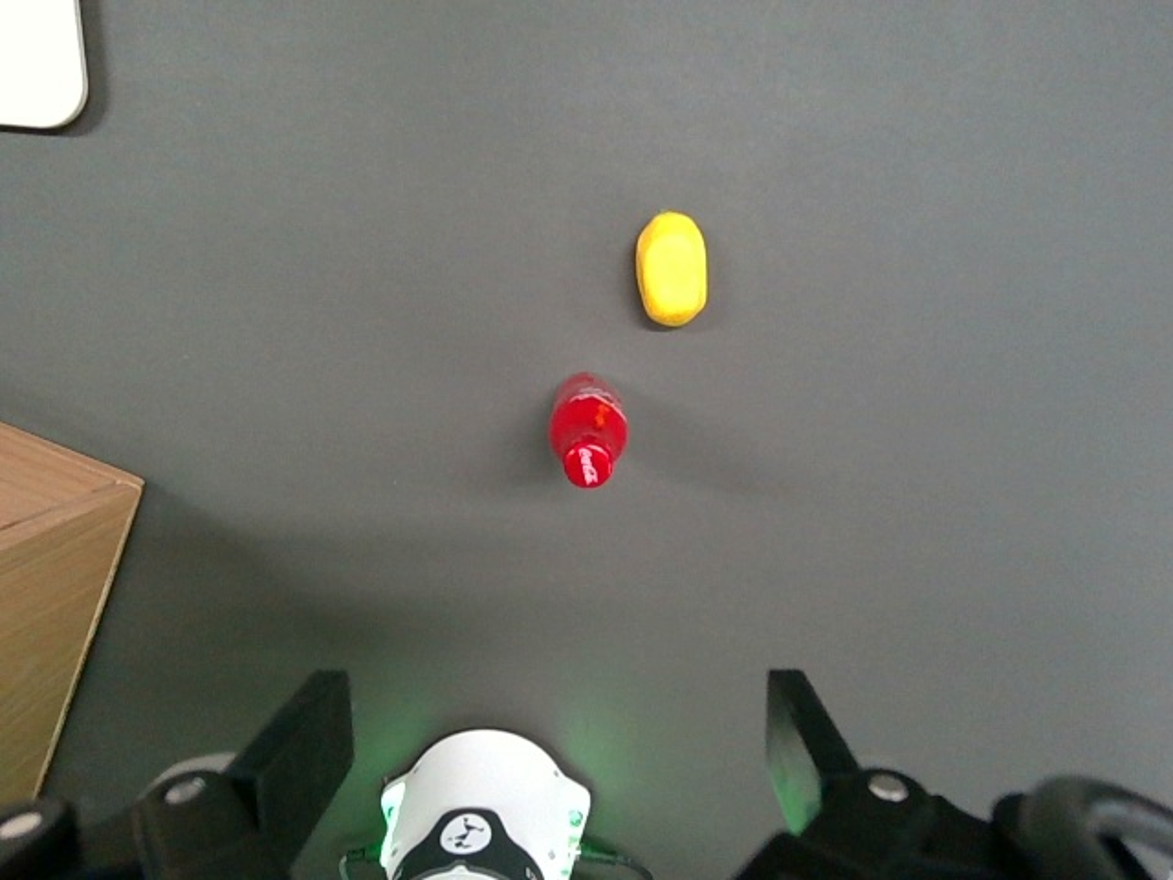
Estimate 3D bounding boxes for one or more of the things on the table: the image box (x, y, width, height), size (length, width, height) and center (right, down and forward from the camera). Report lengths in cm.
red bottle: [550, 372, 79, 116]; [4.6, 4.3, 18.7]; [-0.1, -1.9, 47.7] cm

